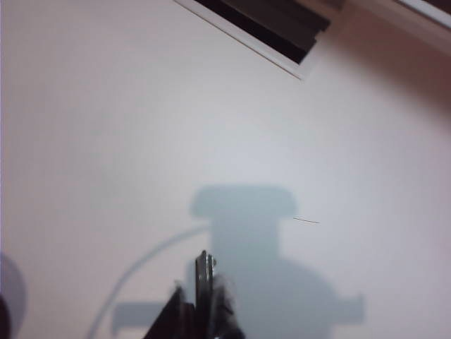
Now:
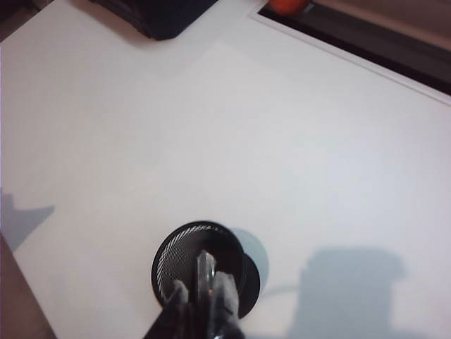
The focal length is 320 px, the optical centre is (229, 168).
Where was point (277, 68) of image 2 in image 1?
out of view
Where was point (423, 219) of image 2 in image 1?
[236, 212]
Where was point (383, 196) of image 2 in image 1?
[193, 184]
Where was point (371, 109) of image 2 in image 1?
[187, 66]
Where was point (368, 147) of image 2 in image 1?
[180, 117]
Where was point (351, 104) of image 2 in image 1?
[162, 58]
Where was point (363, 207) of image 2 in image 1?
[167, 200]
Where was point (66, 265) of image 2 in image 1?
out of view
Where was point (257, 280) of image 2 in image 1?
[6, 325]
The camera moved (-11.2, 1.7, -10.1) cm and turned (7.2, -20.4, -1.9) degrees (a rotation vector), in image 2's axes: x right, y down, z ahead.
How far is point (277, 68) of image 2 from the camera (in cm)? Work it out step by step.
Match in image 1: out of view, so can't triangulate
Estimated depth ≈ 51.3 cm
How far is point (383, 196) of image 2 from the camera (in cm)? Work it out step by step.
Match in image 1: (193, 184)
Lens distortion: small
Corrected for the turn = (193, 184) rotated by (-7.2, 20.4, 1.9) degrees = (308, 227)
Shift in x = 308 − 383 = -75 px
Pixels from centre = 308 − 229 = 79 px
Depth = (focal length × move right − pixels from centre × move ahead) ÷ shift = (320 × (-11.2) − 79 × (-10.1)) ÷ (-75) = (-3584 − (-797.9)) ÷ (-75) = -2786.1 ÷ (-75) = 37.1 cm
